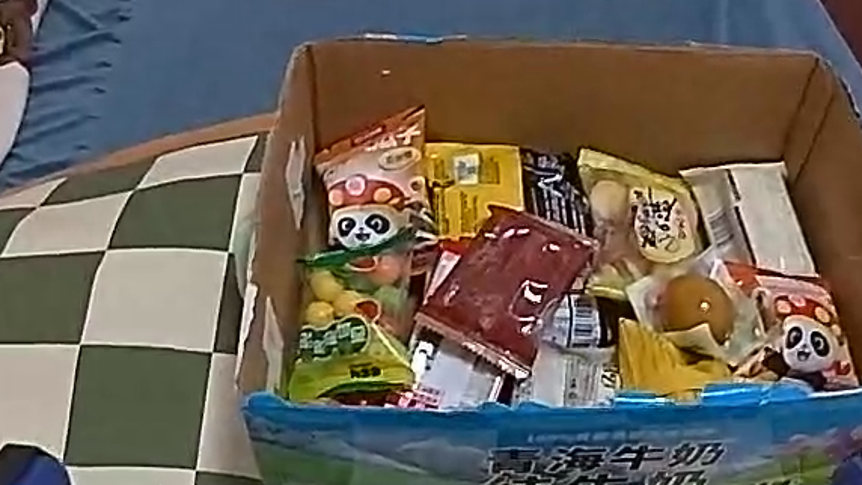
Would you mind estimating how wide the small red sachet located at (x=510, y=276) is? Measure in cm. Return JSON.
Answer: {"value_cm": 5.5}
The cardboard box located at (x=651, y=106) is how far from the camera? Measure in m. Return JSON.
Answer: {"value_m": 0.563}
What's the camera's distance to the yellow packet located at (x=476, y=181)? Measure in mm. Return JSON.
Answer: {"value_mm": 540}
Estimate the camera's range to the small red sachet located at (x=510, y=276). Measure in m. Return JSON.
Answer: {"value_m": 0.477}
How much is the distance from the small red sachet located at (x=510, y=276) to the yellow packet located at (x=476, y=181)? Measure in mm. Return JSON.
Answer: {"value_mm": 81}
